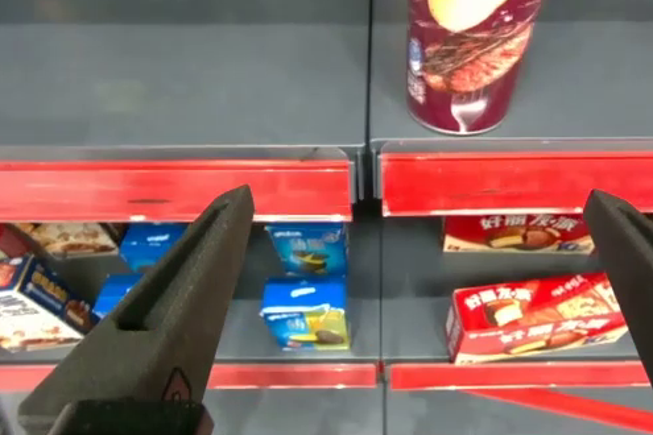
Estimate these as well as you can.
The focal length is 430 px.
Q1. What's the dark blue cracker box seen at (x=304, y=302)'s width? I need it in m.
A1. 0.092

